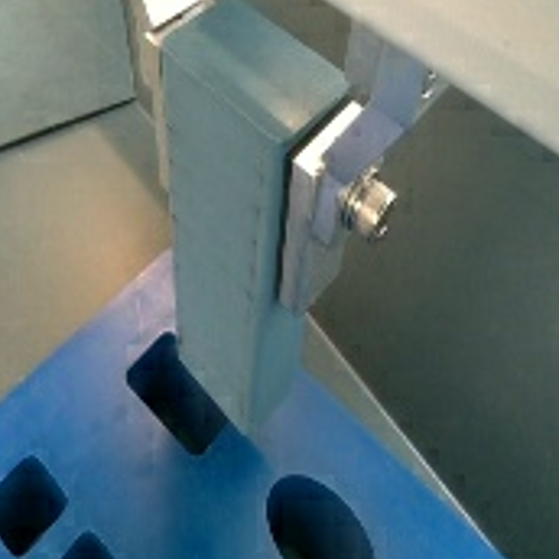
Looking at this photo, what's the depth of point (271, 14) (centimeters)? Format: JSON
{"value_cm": 30.6}
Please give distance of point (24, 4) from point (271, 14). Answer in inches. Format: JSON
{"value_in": 7.2}
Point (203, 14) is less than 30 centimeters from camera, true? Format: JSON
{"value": true}
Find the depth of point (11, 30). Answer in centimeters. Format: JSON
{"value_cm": 34.1}
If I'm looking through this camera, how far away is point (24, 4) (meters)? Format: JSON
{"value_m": 0.347}
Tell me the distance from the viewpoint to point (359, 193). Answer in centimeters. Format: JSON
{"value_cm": 10.6}
